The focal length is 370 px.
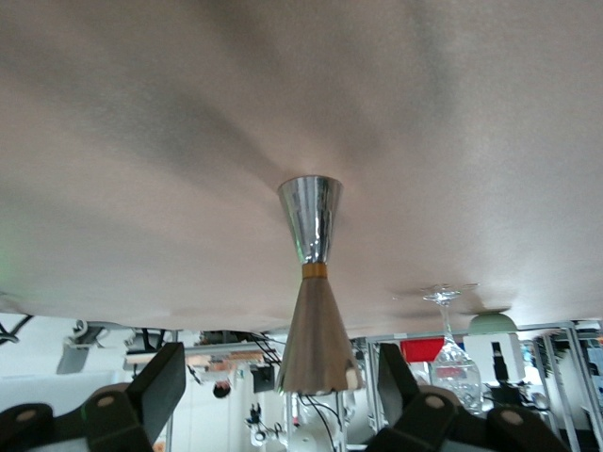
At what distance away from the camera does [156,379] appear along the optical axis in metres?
0.125

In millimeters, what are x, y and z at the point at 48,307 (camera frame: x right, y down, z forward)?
(-408, 124, 577)

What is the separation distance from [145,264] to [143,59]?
0.913 feet

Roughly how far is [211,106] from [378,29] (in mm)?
70

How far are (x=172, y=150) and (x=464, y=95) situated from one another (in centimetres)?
13.2

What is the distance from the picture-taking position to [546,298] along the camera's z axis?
31.86 inches

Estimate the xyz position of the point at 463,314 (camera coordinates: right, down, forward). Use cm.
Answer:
(46.5, 24.9, 106.6)

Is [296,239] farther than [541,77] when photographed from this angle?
Yes

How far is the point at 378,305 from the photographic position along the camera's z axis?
0.760 metres

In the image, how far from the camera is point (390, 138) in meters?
0.176

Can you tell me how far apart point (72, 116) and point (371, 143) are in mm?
132

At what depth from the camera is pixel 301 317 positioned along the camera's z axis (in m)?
0.188

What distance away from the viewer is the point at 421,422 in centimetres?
9.8

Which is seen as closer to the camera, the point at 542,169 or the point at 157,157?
the point at 157,157

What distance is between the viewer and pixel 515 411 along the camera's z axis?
0.099 metres

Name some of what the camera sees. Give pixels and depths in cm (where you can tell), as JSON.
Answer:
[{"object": "jigger", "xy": [315, 282], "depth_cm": 20.0}, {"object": "glass", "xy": [452, 353]}]

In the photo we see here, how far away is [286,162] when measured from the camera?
192 mm

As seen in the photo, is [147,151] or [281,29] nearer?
[281,29]
